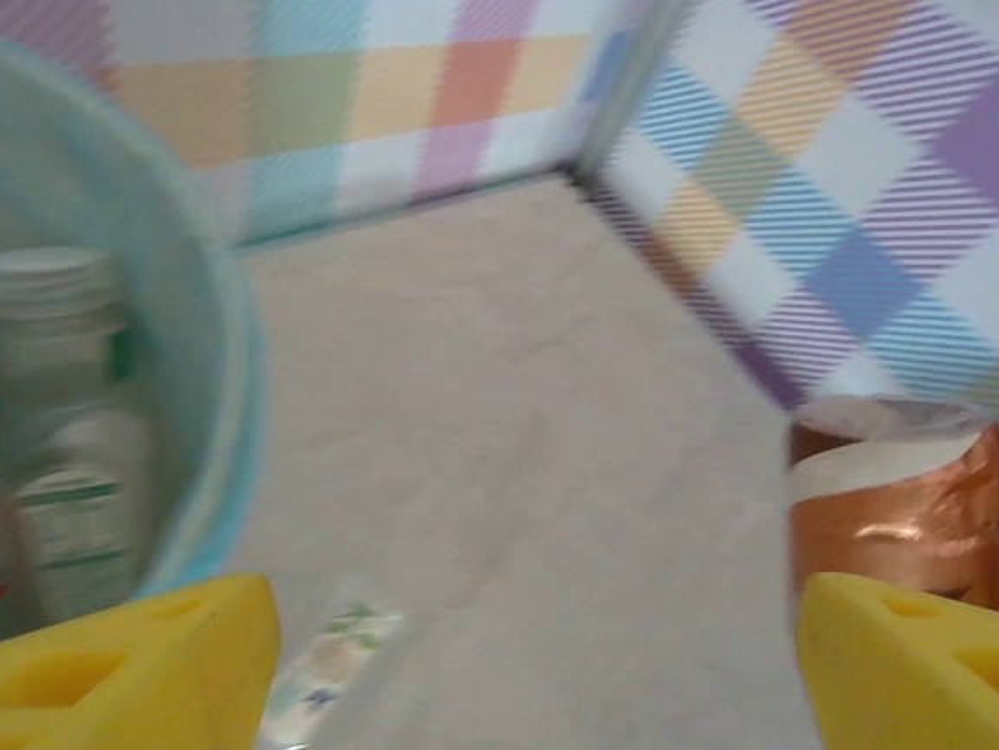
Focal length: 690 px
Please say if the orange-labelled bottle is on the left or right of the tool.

Right

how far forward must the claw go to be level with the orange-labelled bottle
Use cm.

8.1 centimetres

